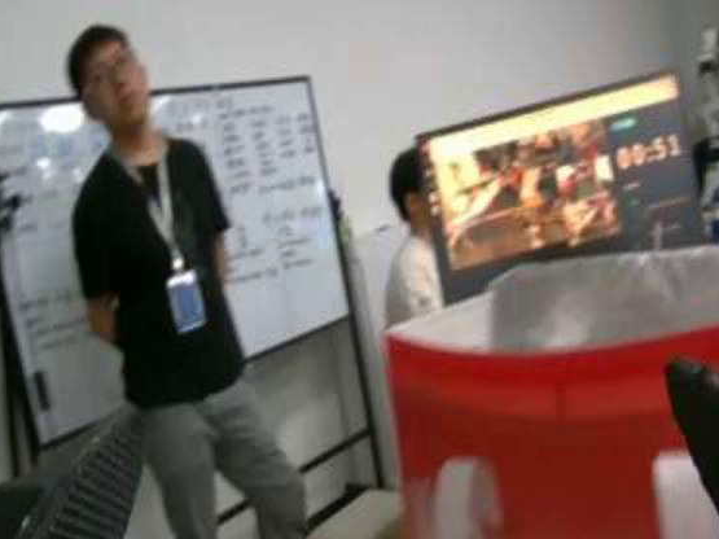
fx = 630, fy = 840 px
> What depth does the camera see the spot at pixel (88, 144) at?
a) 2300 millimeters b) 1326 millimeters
a) 2300 millimeters
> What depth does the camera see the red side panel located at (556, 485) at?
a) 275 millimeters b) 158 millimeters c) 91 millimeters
a) 275 millimeters
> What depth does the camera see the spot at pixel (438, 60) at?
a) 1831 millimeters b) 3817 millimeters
b) 3817 millimeters
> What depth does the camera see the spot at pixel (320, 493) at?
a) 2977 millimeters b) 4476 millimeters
a) 2977 millimeters
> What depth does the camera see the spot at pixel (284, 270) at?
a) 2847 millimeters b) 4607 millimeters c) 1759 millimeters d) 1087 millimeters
a) 2847 millimeters
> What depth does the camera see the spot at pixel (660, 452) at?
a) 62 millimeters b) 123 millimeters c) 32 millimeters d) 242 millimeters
d) 242 millimeters
